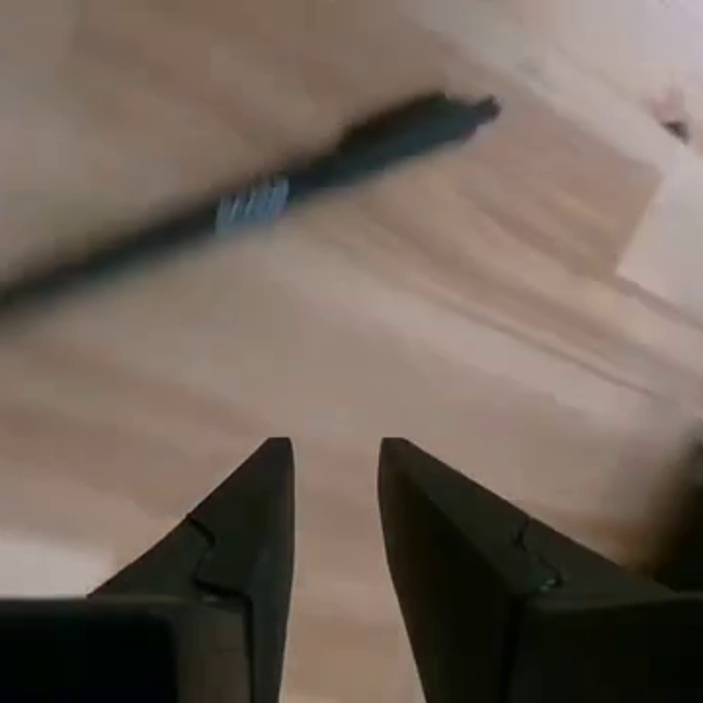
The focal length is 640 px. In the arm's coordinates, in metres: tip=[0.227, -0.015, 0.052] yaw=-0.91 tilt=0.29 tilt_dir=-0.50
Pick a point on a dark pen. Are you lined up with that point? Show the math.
Dark pen: at (233, 196)
Spot straight below the gripper: (257, 362)
Offset right in the picture: about -0.008 m
Offset up in the picture: about 0.044 m
Picture right, in the arm's axes = (cos(yaw), sin(yaw)) = (cos(-0.91), sin(-0.91)) = (0.614, -0.790)
Picture up, in the arm's axes = (-sin(yaw), cos(yaw)) = (0.790, 0.614)
Move = offset right * picture right + offset up * picture up = -0.008 * (0.614, -0.790) + 0.044 * (0.790, 0.614) = (0.030, 0.033) m
New position = tip + move = (0.227, -0.015) + (0.030, 0.033) = (0.257, 0.018) m
Length of the move = sqrt(0.030^2 + 0.033^2) = 0.045 m
Lined up (within 0.02 m)? 0.045 >= 0.02, so no
